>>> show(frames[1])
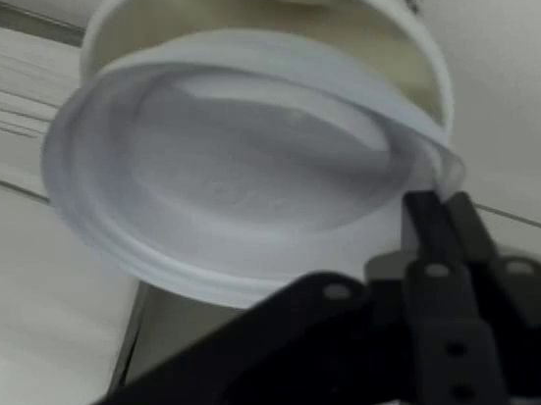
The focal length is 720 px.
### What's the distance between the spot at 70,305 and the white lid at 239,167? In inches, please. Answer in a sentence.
Measured point to point, the spot at 70,305 and the white lid at 239,167 are 4.7 inches apart.

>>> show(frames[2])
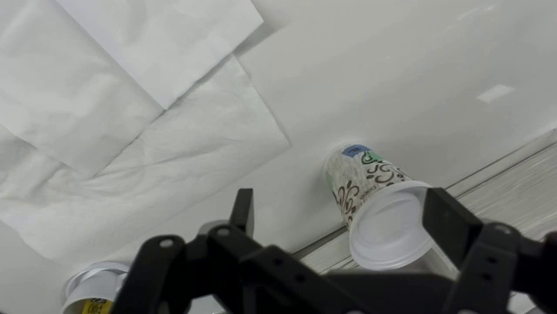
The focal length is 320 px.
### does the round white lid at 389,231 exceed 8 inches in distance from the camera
yes

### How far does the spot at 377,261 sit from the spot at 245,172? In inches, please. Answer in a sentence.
Taking depth into account, the spot at 245,172 and the spot at 377,261 are 6.4 inches apart.

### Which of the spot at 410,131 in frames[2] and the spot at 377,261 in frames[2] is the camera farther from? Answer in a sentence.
Comparing how far the spot at 410,131 in frames[2] and the spot at 377,261 in frames[2] are from the camera, the farther is the spot at 410,131 in frames[2].

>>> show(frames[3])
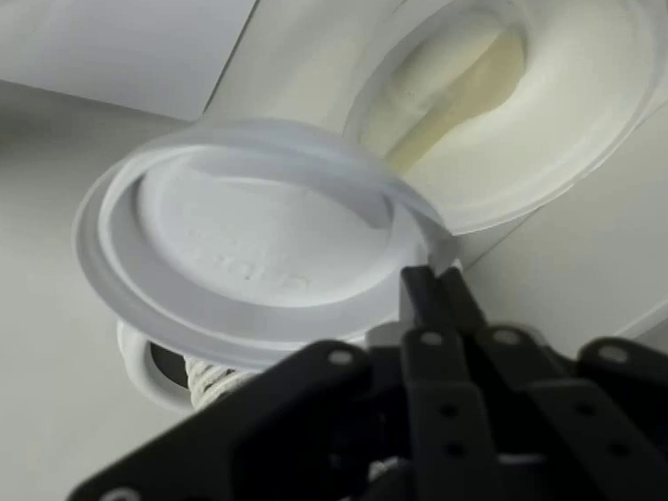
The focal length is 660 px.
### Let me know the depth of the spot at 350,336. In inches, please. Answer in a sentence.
By my estimate, the spot at 350,336 is 8.0 inches from the camera.

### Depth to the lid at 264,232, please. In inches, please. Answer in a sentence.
The lid at 264,232 has a depth from the camera of 7.4 inches.

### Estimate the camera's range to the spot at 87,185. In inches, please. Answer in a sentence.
The camera sees the spot at 87,185 at a depth of 12.6 inches.

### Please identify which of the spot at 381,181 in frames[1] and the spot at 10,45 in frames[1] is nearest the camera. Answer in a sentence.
The nearer to the camera, of the spot at 381,181 in frames[1] and the spot at 10,45 in frames[1], is the spot at 381,181 in frames[1].

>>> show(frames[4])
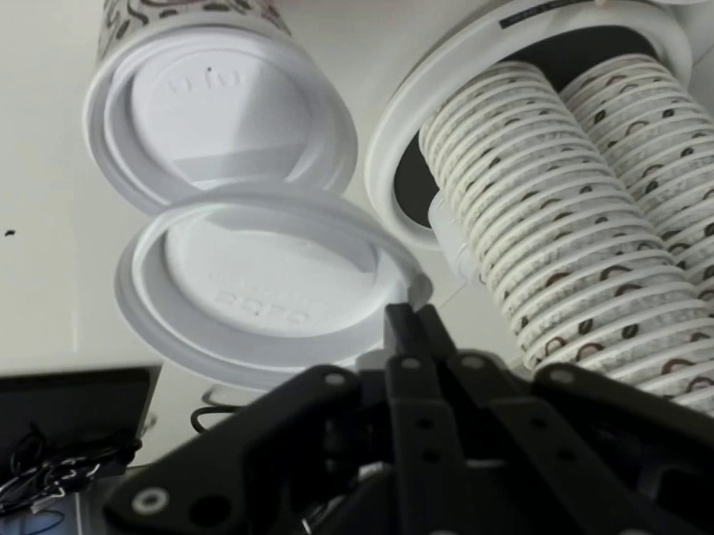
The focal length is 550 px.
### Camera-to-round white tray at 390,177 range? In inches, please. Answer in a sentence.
The round white tray at 390,177 appears at a camera distance of 15.1 inches.

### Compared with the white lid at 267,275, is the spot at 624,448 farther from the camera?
no

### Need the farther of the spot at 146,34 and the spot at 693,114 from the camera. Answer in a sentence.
Looking at the spot at 146,34 and the spot at 693,114, the one further back is the spot at 693,114.

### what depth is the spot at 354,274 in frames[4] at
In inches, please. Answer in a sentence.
The camera sees the spot at 354,274 in frames[4] at a depth of 7.3 inches.

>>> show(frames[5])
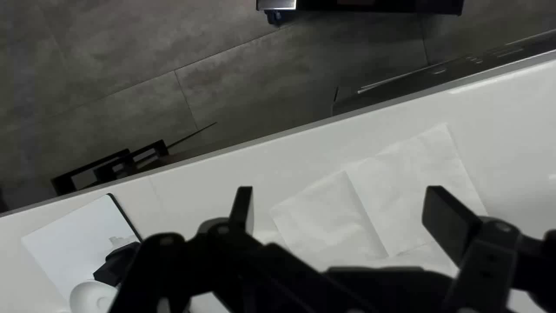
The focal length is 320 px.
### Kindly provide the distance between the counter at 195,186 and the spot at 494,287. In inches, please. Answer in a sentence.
The vector from the counter at 195,186 to the spot at 494,287 has a length of 15.3 inches.

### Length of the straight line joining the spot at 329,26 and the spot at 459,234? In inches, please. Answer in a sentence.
In the real scene, the spot at 329,26 and the spot at 459,234 are separated by 45.5 inches, point to point.

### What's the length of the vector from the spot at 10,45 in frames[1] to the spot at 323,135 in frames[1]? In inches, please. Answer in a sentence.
Measured in 3D, the distance from the spot at 10,45 in frames[1] to the spot at 323,135 in frames[1] is 6.6 inches.

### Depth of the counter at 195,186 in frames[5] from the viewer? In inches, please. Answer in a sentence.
The depth of the counter at 195,186 in frames[5] is 17.0 inches.

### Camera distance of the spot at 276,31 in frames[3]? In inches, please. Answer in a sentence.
The scene depth at the spot at 276,31 in frames[3] is 11.1 inches.

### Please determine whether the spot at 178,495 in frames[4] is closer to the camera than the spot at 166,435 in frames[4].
yes

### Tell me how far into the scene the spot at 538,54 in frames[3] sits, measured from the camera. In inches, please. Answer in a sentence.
Measured from the camera, the spot at 538,54 in frames[3] is 13.0 inches away.

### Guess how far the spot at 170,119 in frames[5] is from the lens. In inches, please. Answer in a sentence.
The spot at 170,119 in frames[5] sits 54.4 inches from the camera.

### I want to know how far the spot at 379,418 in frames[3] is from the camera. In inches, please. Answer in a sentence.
The scene depth at the spot at 379,418 in frames[3] is 5.0 inches.

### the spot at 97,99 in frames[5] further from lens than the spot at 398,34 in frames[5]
yes

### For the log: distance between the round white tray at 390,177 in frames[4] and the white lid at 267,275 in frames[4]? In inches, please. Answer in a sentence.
The 3D distance between the round white tray at 390,177 in frames[4] and the white lid at 267,275 in frames[4] comes to 8.5 inches.

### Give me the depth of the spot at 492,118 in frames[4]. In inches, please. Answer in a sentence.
The distance from the camera to the spot at 492,118 in frames[4] is 12.5 inches.

